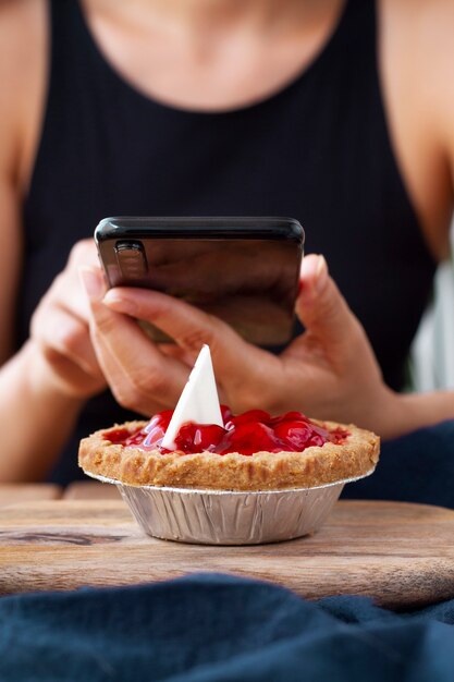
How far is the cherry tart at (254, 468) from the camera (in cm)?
59.8
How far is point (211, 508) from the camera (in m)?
0.59
